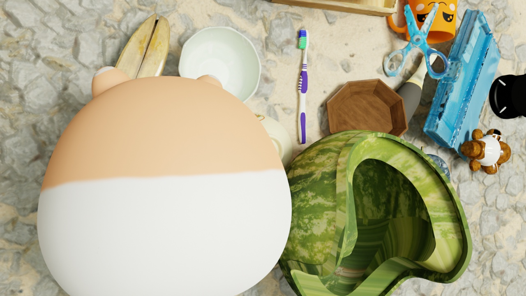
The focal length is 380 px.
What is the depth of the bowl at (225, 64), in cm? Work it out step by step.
Opposite edges: (184, 43), (260, 75)
Physical span across the view ≈ 12.0 cm
Apparent span = √((260 - 184)² + (75 - 43)²) = 82 px
Distance from the camera = focal length × physical span / apparent span = 380 × 12.0 / 82 = 55.6 cm
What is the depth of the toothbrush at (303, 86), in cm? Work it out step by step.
Opposite edges: (303, 29), (301, 143)
Physical span across the view ≈ 18.6 cm
Apparent span = √((303 - 301)² + (143 - 29)²) = 114 px
Distance from the camera = focal length × physical span / apparent span = 380 × 18.6 / 114 = 62.0 cm
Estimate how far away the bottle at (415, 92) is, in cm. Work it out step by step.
Opposite edges: (437, 55), (407, 123)
Physical span across the view ≈ 13.1 cm
Apparent span = √((437 - 407)² + (123 - 55)²) = 74 px
Distance from the camera = focal length × physical span / apparent span = 380 × 13.1 / 74 = 67.3 cm
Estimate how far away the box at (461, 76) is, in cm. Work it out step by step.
Opposite edges: (483, 13), (437, 144)
Physical span across the view ≈ 25.3 cm
Apparent span = √((483 - 437)² + (144 - 13)²) = 139 px
Distance from the camera = focal length × physical span / apparent span = 380 × 25.3 / 139 = 69.2 cm
